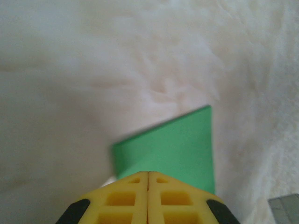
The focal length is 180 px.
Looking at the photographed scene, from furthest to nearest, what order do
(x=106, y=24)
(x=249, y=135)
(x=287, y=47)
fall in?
(x=287, y=47), (x=249, y=135), (x=106, y=24)

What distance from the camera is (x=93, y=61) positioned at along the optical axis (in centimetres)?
8.7

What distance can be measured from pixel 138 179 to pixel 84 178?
0.090ft

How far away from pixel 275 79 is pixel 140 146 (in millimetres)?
255

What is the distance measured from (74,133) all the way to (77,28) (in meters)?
0.047

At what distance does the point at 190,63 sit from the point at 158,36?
0.115 feet

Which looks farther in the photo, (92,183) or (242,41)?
(242,41)

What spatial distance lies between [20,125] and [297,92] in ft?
1.496

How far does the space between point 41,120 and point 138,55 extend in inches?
2.34

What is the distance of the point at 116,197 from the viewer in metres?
0.073

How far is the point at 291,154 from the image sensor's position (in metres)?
0.366

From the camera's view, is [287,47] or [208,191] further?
[287,47]

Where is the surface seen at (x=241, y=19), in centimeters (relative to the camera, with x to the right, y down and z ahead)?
(9.6, -9.4, 18.2)

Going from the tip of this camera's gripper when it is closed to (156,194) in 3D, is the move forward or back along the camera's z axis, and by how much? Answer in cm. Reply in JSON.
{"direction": "back", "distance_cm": 2.6}

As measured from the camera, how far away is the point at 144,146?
11.2 centimetres

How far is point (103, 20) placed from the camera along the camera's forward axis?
8.9cm

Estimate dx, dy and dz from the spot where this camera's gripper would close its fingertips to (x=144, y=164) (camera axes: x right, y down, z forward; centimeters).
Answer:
(-0.2, -0.3, 2.0)

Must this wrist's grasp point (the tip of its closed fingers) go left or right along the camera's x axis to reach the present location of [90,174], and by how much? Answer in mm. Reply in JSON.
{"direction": "left", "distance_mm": 29}

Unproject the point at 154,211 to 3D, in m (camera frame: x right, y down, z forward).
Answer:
(0.003, 0.031, 0.058)

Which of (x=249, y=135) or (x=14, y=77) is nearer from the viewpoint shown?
(x=14, y=77)

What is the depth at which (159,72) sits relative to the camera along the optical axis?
0.377 ft

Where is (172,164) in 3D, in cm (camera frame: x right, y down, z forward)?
(1.8, 3.6, 13.1)

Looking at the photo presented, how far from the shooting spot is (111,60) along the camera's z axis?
93mm

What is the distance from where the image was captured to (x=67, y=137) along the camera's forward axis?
0.082 m

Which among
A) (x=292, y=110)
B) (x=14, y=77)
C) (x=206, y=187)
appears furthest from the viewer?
(x=292, y=110)

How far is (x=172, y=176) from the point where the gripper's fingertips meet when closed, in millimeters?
43

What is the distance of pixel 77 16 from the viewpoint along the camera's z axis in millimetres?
81
